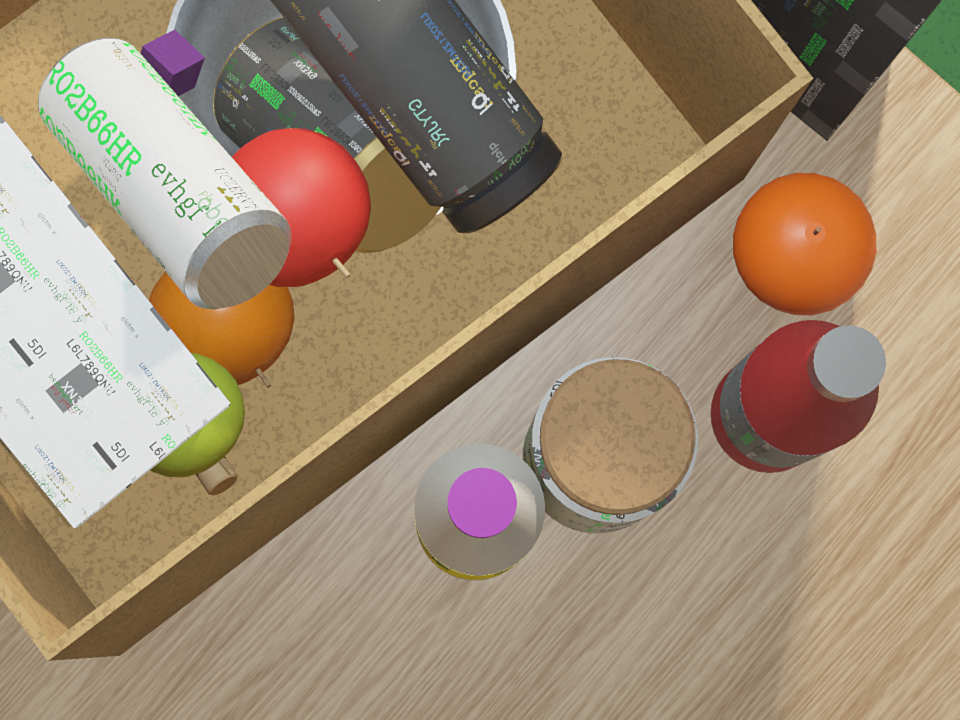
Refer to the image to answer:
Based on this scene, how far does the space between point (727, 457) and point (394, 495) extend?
6.72 inches

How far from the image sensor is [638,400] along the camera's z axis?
103.8 centimetres

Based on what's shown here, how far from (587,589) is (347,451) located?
196 mm

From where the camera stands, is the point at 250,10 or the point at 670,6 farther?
the point at 250,10

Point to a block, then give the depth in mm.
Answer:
(174,61), 1115 mm

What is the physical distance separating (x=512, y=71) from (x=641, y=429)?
0.213m

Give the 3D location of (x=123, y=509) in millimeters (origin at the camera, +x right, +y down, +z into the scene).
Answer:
(-180, 75, 1169)

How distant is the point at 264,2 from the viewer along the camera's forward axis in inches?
46.76

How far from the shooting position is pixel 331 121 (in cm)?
108.6

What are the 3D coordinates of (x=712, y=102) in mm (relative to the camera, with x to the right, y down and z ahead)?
(113, -125, 1129)

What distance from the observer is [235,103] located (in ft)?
3.689

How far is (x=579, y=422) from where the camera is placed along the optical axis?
3.401 feet

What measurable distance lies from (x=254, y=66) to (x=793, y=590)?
376 mm

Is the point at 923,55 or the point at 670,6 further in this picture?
the point at 923,55

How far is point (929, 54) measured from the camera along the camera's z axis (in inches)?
76.39

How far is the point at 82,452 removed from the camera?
977 millimetres

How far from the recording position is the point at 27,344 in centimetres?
97.4

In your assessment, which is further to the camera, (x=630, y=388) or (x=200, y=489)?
(x=200, y=489)
